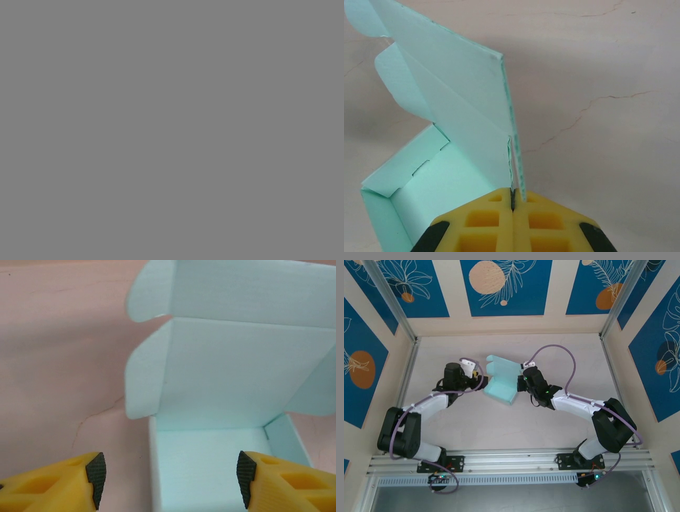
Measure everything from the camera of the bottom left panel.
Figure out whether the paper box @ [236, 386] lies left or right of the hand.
Right
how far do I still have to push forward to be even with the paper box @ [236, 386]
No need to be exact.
0.10 meters
